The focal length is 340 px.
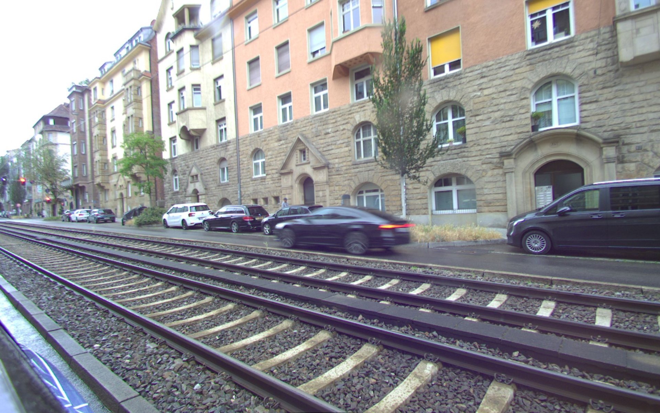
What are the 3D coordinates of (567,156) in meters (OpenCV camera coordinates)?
(9.11, -1.78, 12.86)

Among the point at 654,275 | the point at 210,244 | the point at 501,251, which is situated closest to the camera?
the point at 654,275

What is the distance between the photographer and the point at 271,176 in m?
23.8

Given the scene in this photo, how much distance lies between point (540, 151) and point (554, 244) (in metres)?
5.62

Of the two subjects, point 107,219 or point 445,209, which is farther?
point 107,219

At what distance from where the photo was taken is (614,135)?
38.8ft

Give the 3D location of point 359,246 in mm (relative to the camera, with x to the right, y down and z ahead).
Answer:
(962, 1115, 9635)

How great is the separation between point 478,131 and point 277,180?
42.9ft

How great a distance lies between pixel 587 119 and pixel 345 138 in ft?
35.9

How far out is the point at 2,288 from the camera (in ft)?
21.1

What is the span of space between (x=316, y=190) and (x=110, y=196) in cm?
3671

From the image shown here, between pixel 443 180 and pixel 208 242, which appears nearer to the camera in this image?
pixel 208 242

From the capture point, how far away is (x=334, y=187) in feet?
66.1

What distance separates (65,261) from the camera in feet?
36.5

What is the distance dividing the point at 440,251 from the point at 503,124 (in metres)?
6.95

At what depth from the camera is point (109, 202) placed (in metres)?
45.1

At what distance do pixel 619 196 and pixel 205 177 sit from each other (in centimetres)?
2750

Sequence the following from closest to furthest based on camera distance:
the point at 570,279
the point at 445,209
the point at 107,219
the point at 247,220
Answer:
1. the point at 570,279
2. the point at 445,209
3. the point at 247,220
4. the point at 107,219

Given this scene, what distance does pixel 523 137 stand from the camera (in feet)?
44.9

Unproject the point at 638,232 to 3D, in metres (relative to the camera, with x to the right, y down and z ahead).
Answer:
(7.34, 0.63, 8.02)

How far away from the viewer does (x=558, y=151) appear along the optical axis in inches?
509

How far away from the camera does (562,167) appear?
43.7ft

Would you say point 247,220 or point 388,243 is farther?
point 247,220
